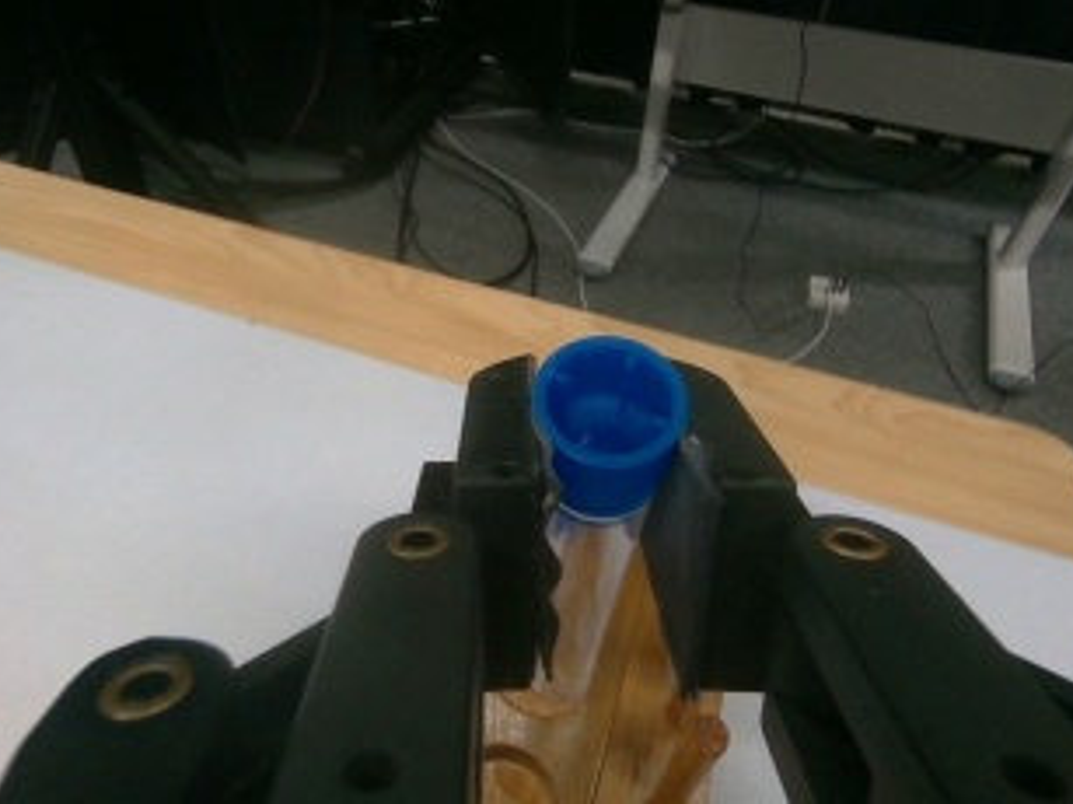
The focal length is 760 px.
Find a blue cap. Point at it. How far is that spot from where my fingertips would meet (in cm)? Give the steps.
Where the fingertips would meet: pixel (576, 427), depth: about 11.2 cm
Blue cap: pixel (606, 389), depth: about 10.0 cm
Ahead = object depth - fingertip depth = 10.0 - 11.2 = -1.2 cm
Right of the fingertips: about 0.3 cm
Down from the fingertips: about -0.6 cm
Straight-line distance = sqrt(ahead^2 + right^2 + down^2) = sqrt((-1.2)^2 + 0.3^2 + (-0.6)^2) = 1.4 cm
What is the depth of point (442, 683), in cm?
5.3
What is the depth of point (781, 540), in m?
0.074
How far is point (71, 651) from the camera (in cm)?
25.6
